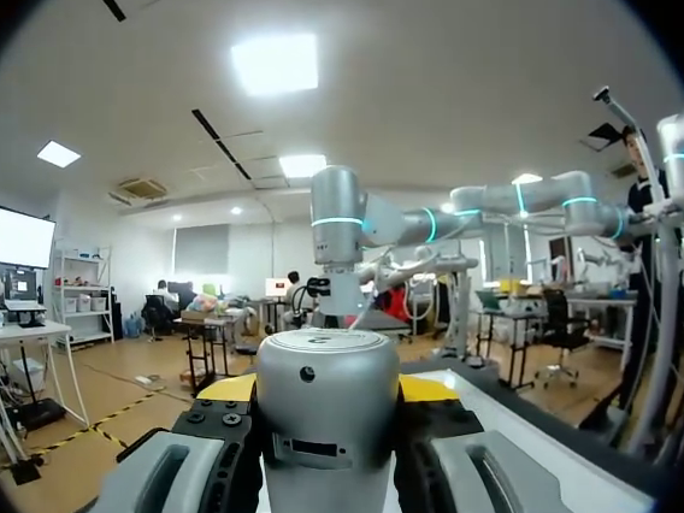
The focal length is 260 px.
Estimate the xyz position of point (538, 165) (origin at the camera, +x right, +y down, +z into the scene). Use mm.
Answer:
(3030, -1432, 2868)

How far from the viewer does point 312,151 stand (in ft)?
9.714

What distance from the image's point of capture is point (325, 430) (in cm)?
6.4

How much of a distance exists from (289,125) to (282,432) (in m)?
2.769

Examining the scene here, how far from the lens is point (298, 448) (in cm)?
6.4

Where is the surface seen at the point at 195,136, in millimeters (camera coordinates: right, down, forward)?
(-1568, -1328, 2219)

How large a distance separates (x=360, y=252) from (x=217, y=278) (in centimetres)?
489.9

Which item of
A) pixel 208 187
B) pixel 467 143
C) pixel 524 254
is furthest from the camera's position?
pixel 524 254

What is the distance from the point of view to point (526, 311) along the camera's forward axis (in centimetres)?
181.2

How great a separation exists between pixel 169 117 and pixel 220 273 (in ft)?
11.357

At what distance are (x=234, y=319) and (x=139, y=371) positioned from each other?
1595 mm

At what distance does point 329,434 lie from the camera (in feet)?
0.210

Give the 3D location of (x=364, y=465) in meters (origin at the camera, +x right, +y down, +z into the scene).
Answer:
(0.008, 0.070, 0.064)

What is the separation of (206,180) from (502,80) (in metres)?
3.921

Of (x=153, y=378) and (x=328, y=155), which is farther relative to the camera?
(x=328, y=155)

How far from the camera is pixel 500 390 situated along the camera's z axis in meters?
0.445

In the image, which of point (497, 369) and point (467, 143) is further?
point (467, 143)

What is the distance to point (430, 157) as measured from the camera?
3.102 m

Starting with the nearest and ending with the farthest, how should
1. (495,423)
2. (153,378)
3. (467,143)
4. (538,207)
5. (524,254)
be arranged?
1. (495,423)
2. (538,207)
3. (153,378)
4. (467,143)
5. (524,254)

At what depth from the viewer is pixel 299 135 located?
2.588 meters

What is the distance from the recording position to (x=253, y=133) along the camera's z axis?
2.405m

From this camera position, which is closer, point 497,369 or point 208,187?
point 497,369

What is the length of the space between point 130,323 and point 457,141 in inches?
241.88
